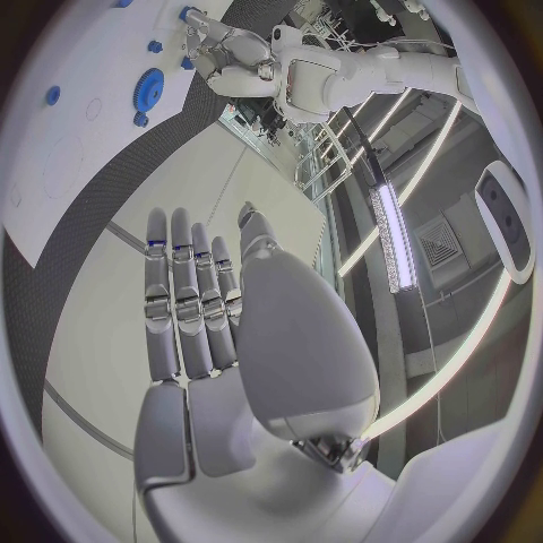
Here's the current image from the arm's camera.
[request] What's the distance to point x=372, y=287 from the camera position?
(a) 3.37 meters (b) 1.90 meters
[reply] b
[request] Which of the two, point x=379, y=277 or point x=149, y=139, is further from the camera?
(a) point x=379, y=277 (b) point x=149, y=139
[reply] a
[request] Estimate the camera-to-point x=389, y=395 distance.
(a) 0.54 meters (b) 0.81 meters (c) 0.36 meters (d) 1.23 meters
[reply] d
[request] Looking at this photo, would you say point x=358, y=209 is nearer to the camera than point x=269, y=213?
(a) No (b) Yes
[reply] a
